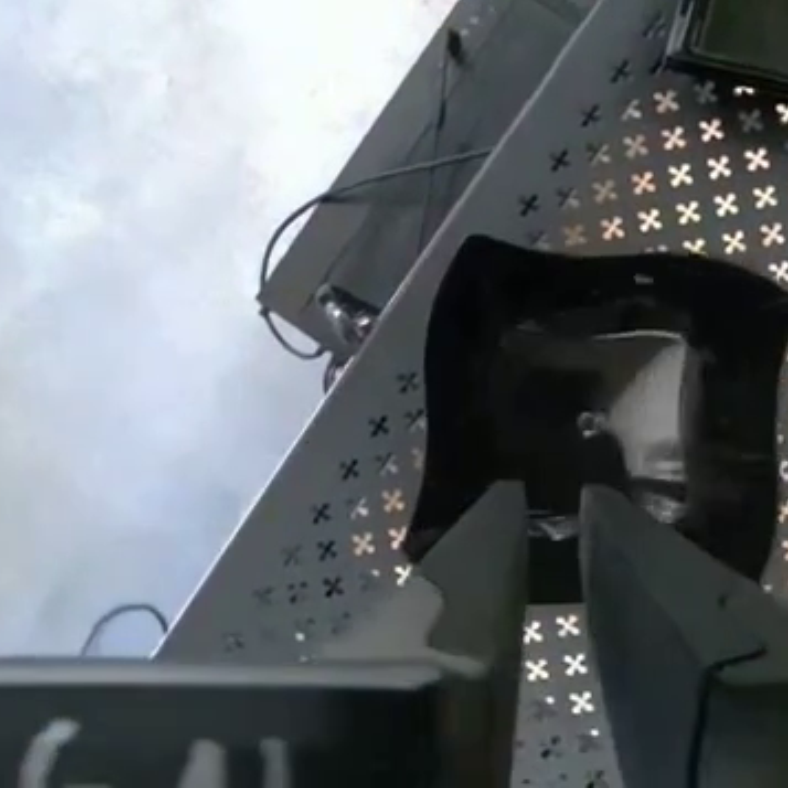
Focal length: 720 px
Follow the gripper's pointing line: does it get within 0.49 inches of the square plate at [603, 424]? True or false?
false
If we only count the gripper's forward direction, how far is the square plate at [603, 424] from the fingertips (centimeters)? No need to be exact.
Looks like 8 centimeters.
